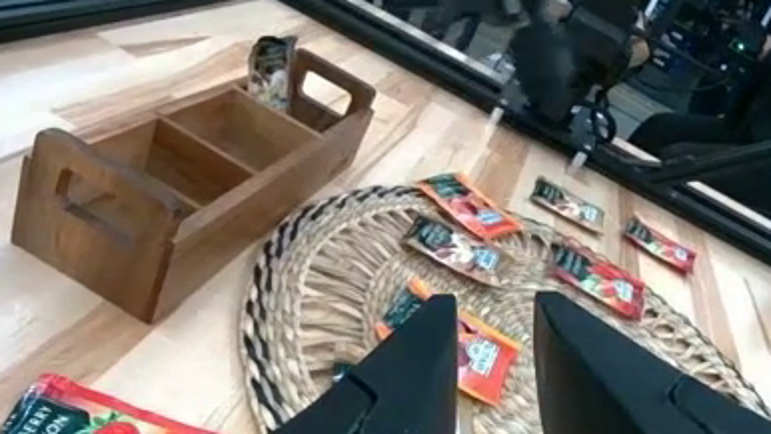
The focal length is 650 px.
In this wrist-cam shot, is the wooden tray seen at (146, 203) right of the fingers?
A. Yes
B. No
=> B.
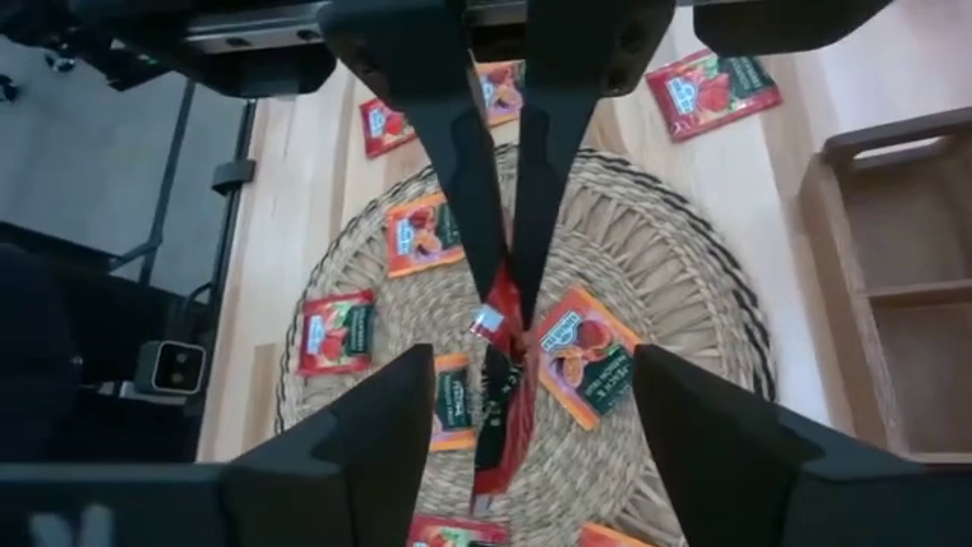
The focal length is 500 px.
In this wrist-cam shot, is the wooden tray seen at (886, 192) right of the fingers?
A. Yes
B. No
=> A.
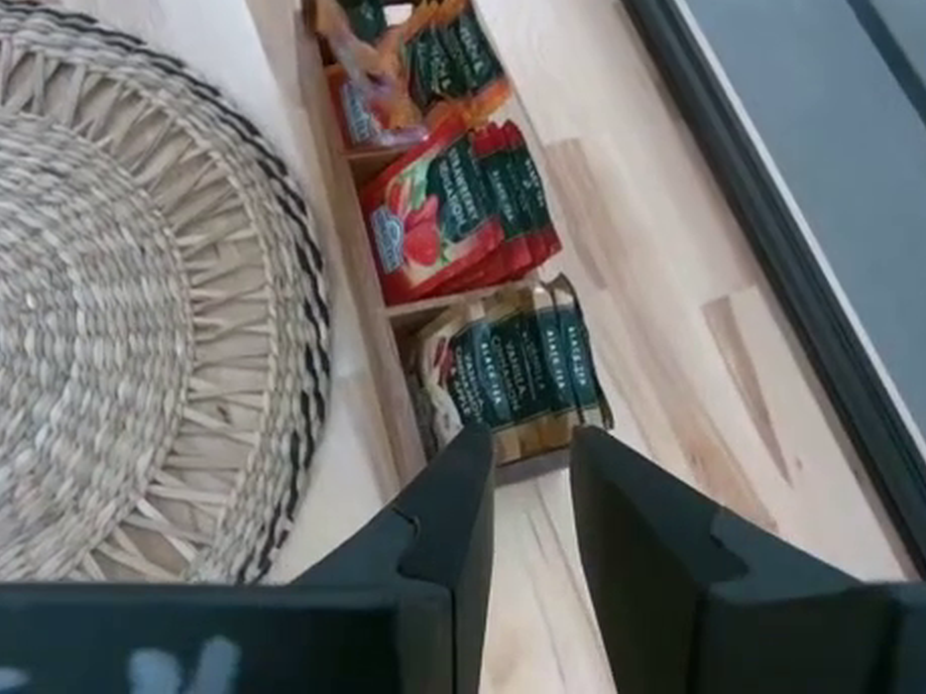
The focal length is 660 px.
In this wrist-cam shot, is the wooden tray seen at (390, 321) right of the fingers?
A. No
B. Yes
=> A.
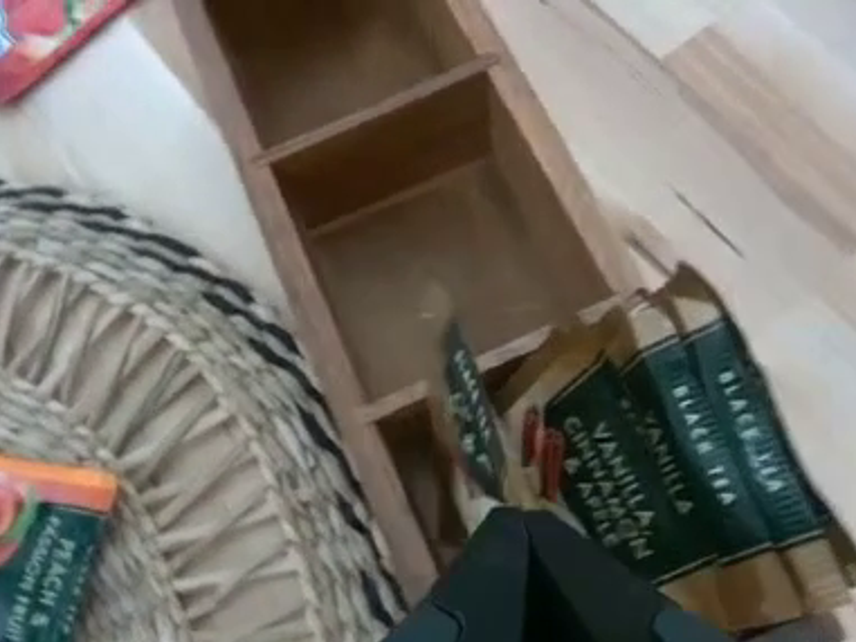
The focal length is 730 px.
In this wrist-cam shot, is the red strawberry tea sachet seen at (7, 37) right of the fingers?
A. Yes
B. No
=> B.
